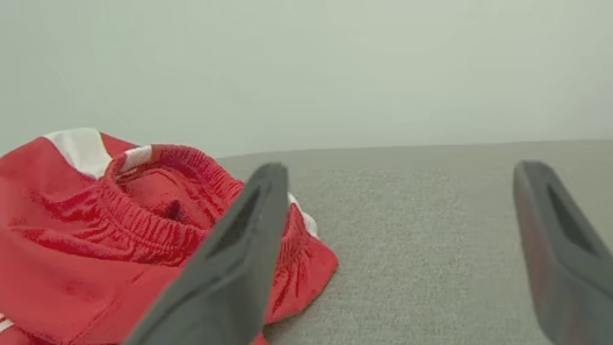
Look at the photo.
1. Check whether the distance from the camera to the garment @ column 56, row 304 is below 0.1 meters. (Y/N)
N.
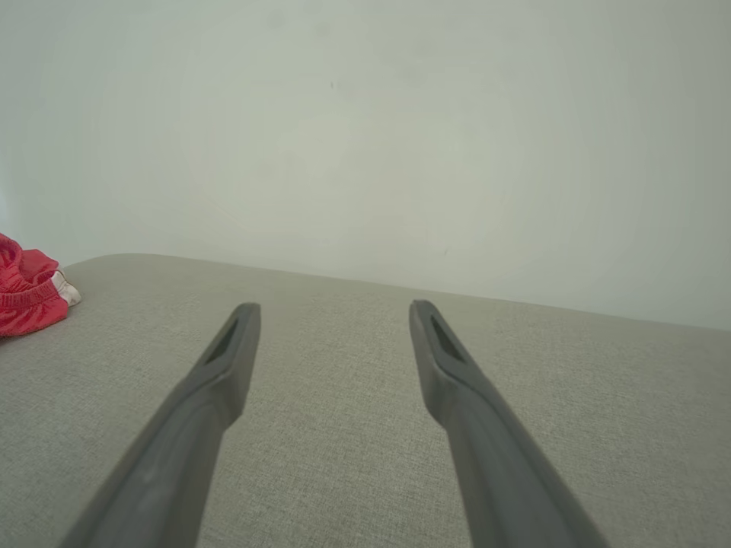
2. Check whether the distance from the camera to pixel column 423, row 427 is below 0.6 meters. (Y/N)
Y.
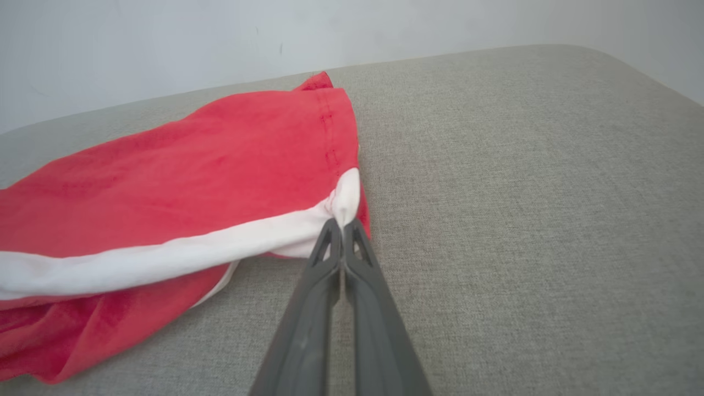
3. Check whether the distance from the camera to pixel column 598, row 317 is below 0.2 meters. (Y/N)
Y.
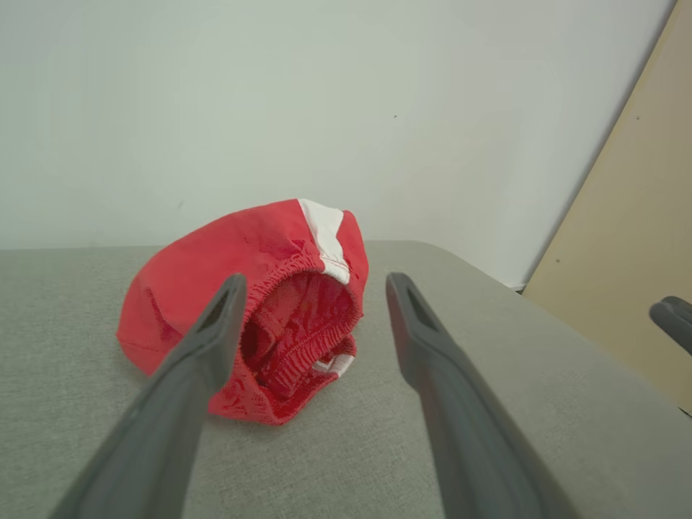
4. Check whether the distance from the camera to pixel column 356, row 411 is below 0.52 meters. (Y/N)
Y.
